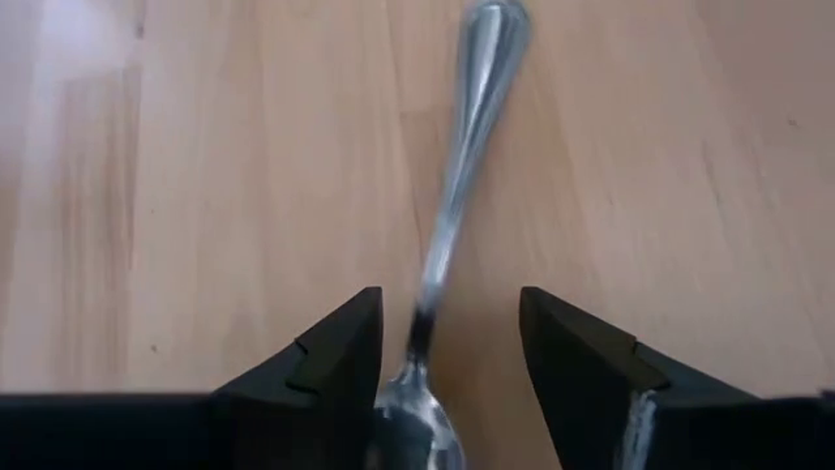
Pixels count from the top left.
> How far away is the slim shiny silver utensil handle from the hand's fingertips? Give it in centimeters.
Something like 8.2 cm.
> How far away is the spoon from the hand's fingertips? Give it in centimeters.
Something like 3.5 cm.
